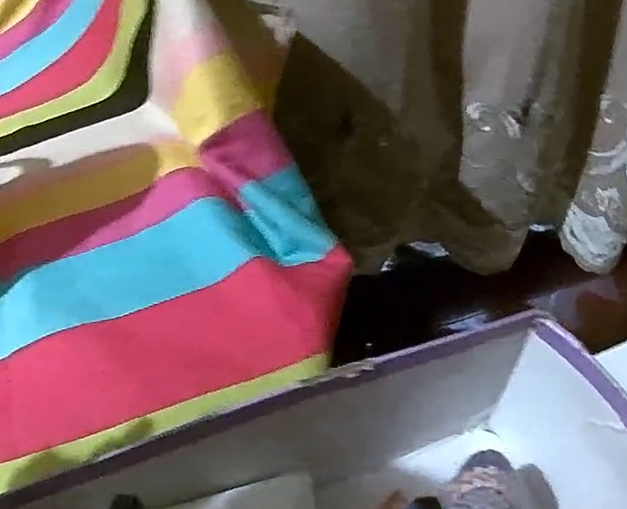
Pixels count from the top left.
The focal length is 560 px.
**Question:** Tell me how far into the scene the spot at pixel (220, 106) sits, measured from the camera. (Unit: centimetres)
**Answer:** Estimated at 34.6 cm.

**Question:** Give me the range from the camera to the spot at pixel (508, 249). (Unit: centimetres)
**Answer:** 97.8 cm or so.

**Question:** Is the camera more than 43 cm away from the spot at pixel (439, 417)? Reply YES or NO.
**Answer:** NO

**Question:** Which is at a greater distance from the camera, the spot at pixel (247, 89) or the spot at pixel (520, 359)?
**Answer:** The spot at pixel (247, 89) is further.

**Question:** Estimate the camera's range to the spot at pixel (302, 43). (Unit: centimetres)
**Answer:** The camera is 65.2 cm from the spot at pixel (302, 43).

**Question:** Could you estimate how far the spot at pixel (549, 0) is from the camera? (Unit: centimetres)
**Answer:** The spot at pixel (549, 0) sits about 62.9 cm away.

